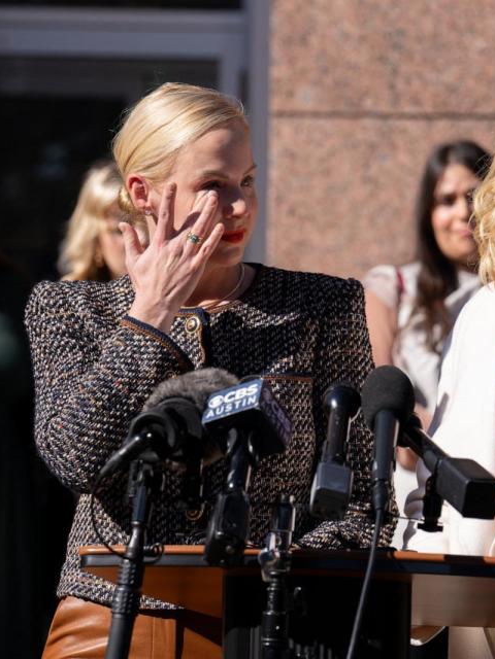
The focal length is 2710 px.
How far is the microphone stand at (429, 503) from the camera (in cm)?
460.6
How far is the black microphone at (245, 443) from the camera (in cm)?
437.0
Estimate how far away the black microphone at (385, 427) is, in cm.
446.6
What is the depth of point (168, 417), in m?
4.520
